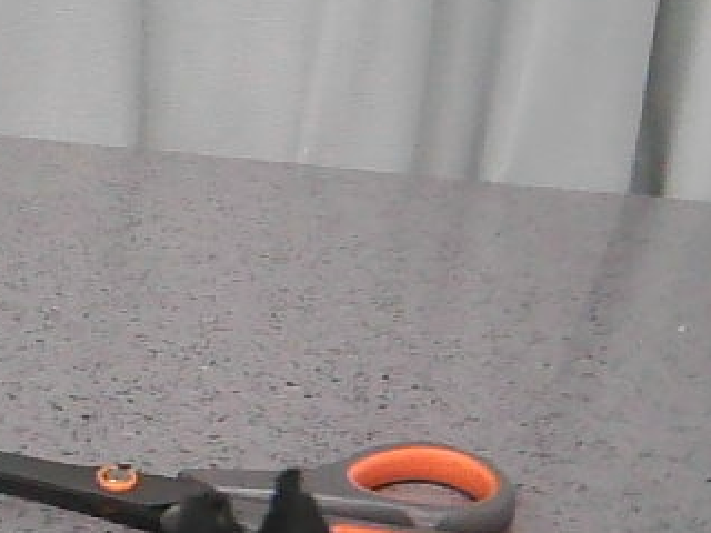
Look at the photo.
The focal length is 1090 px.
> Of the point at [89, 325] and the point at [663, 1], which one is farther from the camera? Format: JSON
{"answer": "point at [663, 1]"}
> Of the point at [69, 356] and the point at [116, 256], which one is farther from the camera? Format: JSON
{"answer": "point at [116, 256]"}
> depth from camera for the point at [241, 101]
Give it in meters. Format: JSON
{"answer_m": 0.610}
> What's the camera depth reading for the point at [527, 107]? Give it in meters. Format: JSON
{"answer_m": 0.629}
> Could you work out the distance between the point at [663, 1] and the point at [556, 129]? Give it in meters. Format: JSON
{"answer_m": 0.098}
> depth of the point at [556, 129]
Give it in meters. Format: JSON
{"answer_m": 0.642}
